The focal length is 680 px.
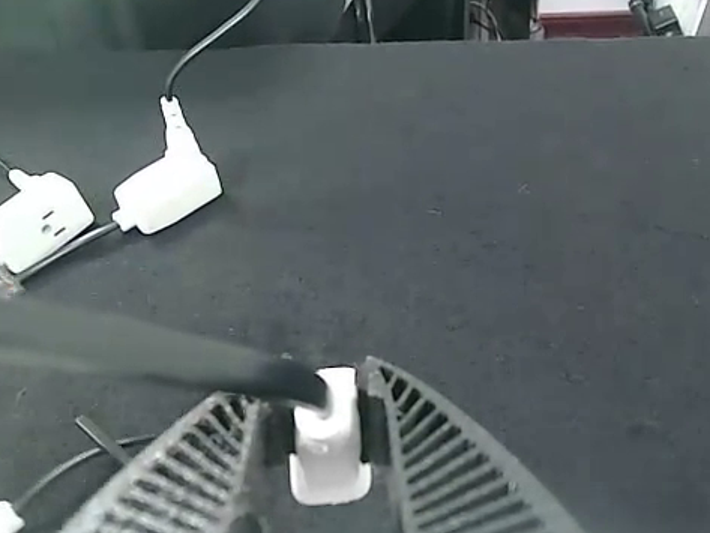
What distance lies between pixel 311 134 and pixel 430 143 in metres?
0.067

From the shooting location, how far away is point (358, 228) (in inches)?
12.91

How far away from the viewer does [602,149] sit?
0.342 m

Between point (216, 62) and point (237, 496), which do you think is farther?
point (216, 62)

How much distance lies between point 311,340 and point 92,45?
1.054 feet

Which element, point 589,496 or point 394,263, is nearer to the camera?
point 589,496

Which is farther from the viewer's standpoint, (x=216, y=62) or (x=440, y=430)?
(x=216, y=62)

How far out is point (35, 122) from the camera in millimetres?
422

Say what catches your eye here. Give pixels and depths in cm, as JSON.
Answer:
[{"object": "small white plug", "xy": [332, 460], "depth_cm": 12.1}]

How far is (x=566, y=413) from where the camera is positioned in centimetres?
25.3

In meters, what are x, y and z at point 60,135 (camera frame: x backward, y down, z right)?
(-0.410, -0.078, -0.175)

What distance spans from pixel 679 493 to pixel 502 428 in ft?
0.202

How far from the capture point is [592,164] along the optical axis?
0.335 metres

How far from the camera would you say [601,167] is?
334 millimetres

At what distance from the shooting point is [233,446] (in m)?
0.103

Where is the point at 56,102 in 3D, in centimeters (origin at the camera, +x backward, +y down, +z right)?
(-43.3, -10.3, -18.8)

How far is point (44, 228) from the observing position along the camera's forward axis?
0.342m

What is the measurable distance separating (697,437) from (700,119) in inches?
7.10
